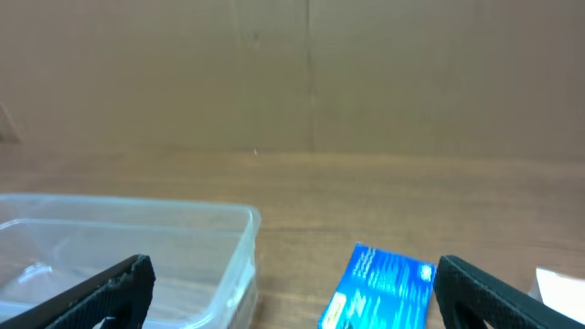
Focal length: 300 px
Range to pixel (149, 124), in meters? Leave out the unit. 0.696
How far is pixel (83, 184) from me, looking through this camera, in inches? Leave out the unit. 22.4
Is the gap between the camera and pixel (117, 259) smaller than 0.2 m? no
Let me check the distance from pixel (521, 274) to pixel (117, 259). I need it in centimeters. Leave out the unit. 45.6
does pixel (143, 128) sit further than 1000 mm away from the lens no
